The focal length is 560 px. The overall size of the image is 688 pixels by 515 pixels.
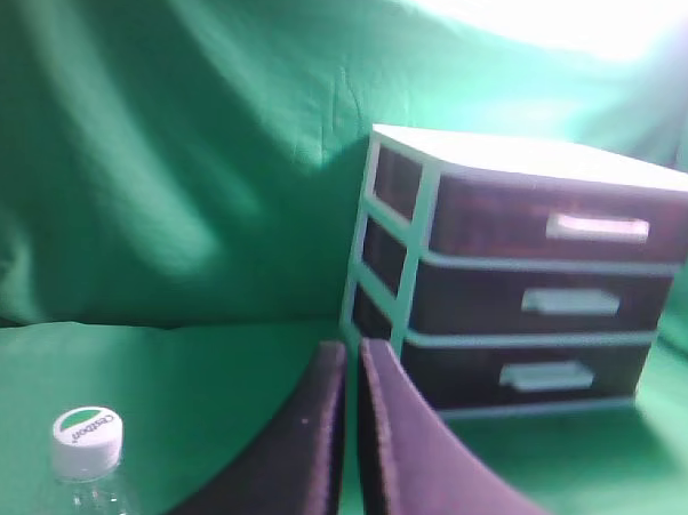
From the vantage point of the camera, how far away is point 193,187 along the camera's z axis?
695 mm

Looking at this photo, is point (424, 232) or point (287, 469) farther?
point (424, 232)

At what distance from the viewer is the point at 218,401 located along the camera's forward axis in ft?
1.967

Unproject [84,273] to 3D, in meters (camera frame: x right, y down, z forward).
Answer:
(-0.313, 0.019, 0.684)

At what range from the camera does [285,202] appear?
0.735 metres

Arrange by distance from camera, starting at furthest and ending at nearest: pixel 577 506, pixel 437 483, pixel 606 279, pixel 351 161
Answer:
pixel 351 161 > pixel 606 279 > pixel 577 506 > pixel 437 483

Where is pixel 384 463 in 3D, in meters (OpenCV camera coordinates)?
(0.005, 0.027, 0.076)

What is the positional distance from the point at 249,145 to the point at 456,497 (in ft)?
2.165

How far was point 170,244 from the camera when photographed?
0.699 meters

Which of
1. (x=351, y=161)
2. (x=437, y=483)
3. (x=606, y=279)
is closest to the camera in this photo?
(x=437, y=483)

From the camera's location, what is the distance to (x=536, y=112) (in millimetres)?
790

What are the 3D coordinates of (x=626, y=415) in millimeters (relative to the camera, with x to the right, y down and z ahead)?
(337, 188, 683)

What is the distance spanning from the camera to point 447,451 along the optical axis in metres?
0.078

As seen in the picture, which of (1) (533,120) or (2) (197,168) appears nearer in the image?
(2) (197,168)

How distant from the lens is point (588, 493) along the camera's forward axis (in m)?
0.542

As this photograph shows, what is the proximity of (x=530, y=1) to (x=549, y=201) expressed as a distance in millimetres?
330

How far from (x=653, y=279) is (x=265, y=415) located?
456 mm

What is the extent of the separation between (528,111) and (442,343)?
0.388 meters

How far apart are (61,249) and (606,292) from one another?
0.628 m

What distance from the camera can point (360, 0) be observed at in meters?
0.673

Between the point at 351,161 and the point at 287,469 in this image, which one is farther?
the point at 351,161

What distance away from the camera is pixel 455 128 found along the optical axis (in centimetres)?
76.5

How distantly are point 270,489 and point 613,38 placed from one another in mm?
874
